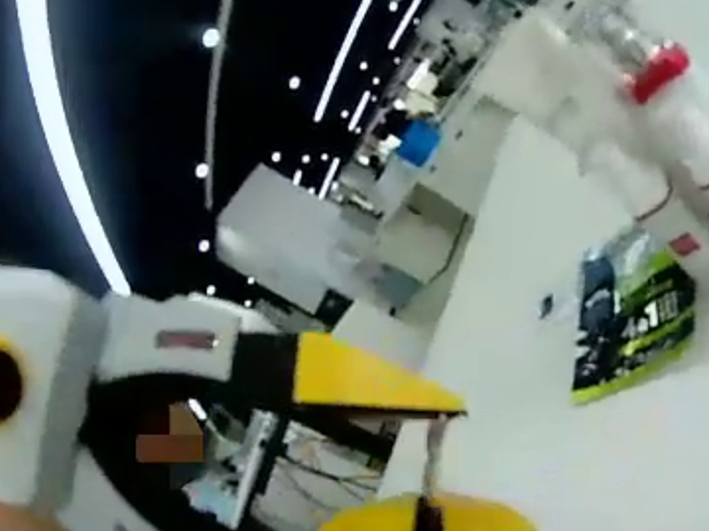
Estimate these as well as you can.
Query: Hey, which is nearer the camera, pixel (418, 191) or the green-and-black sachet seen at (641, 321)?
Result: the green-and-black sachet seen at (641, 321)
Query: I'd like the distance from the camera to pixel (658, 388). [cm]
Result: about 19 centimeters
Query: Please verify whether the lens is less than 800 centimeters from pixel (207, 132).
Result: yes
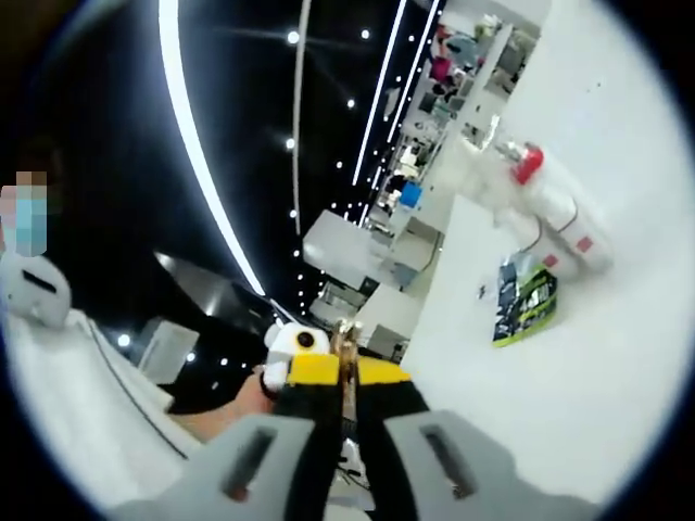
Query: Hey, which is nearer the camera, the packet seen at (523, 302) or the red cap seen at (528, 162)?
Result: the red cap
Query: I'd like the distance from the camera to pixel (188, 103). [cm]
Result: about 106 centimeters
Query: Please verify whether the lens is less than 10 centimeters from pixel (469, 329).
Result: no
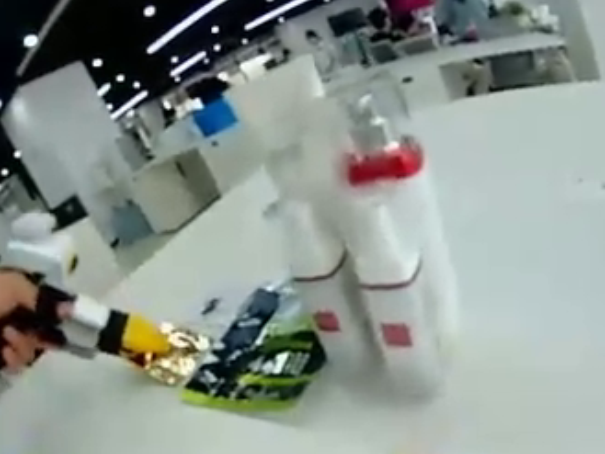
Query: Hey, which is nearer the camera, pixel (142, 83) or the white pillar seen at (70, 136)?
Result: the white pillar seen at (70, 136)
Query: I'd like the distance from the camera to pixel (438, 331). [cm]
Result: about 19 centimeters
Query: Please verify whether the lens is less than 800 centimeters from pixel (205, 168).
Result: yes
